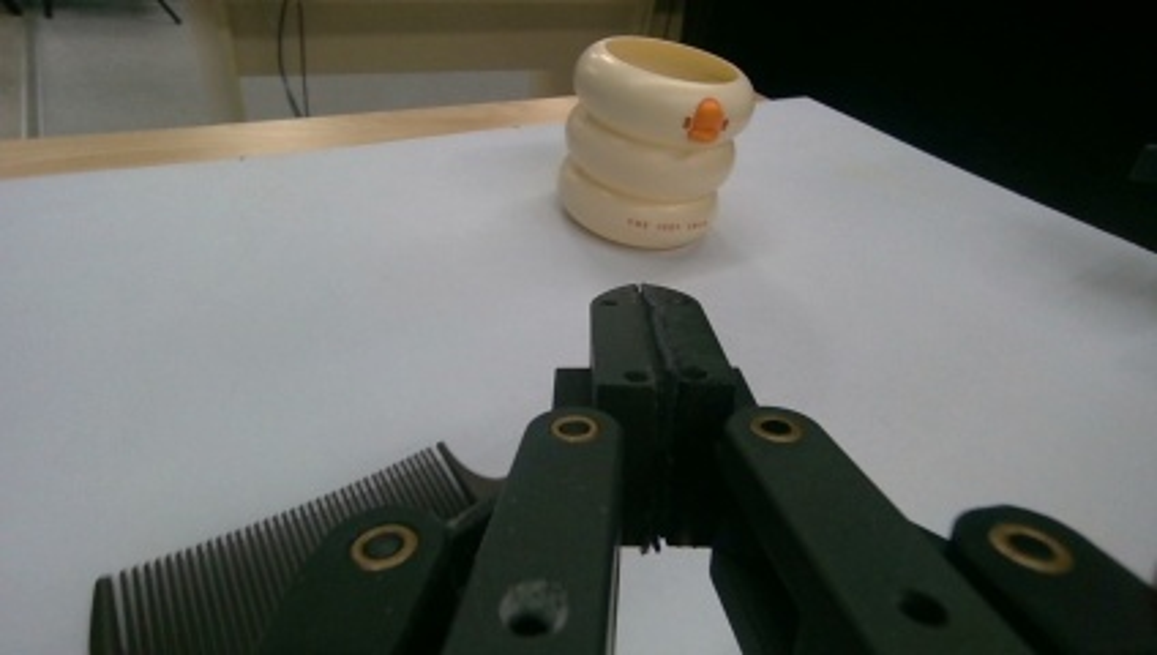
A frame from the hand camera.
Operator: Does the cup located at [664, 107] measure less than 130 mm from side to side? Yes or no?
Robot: Yes.
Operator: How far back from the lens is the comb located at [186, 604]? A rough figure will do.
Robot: I'd estimate 17 cm.
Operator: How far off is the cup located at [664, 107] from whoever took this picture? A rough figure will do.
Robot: 30 cm.
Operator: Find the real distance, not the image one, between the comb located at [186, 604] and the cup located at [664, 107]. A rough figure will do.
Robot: The distance is about 28 cm.
